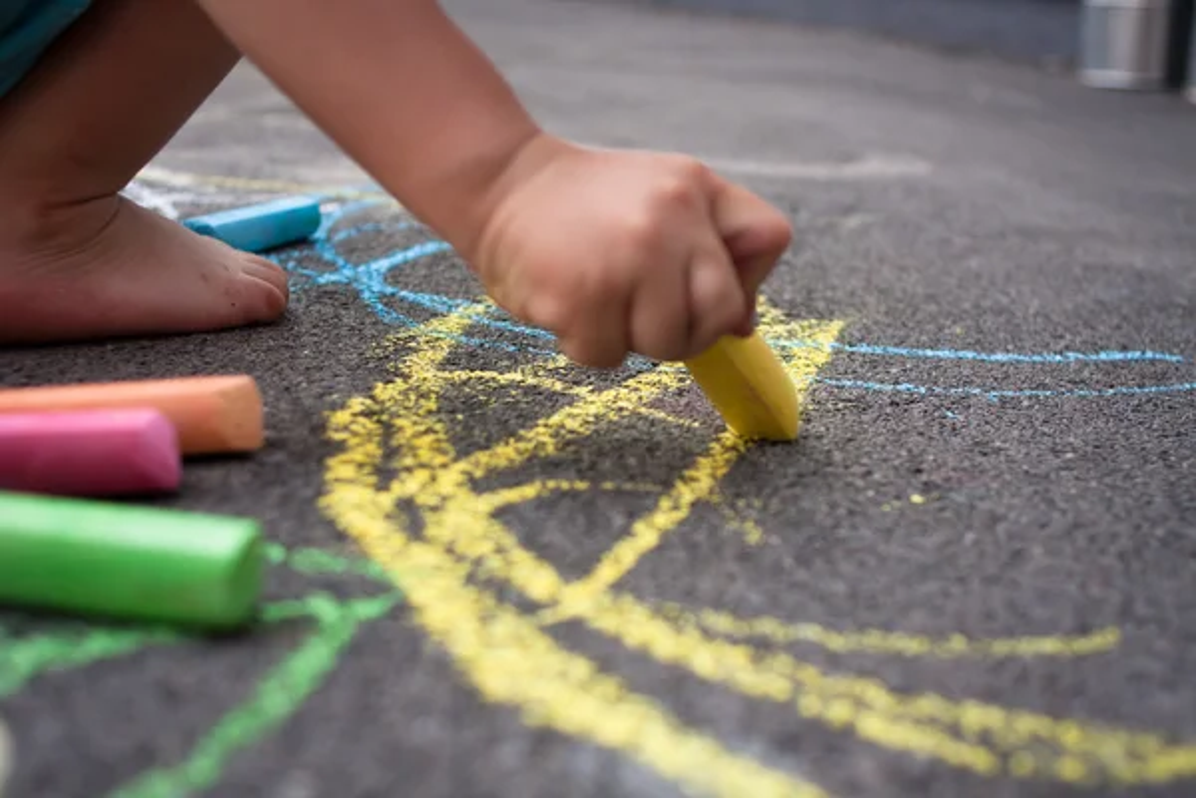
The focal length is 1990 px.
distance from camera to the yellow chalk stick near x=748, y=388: 0.603 m
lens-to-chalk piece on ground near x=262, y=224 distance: 0.820 m
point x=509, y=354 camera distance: 0.701 m
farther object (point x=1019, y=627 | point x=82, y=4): Point x=82, y=4
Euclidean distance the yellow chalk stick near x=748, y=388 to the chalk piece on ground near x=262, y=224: 0.293 m
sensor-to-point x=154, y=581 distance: 0.489 m
